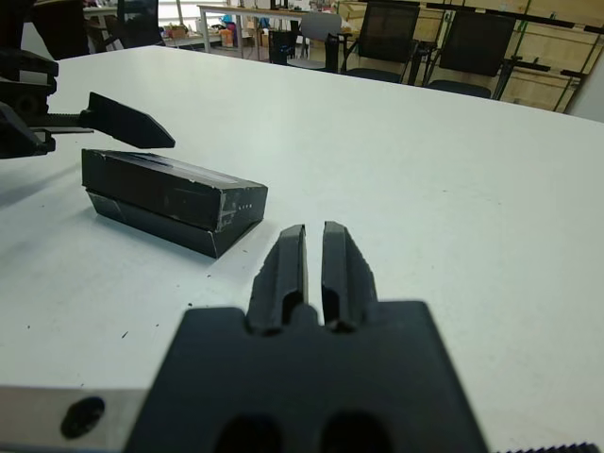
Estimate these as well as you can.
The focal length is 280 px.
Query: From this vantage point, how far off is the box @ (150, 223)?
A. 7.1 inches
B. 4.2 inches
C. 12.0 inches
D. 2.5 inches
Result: A.
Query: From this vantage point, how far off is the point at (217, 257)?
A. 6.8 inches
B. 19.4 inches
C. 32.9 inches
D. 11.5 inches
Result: A.
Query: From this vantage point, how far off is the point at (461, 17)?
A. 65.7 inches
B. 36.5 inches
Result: A.
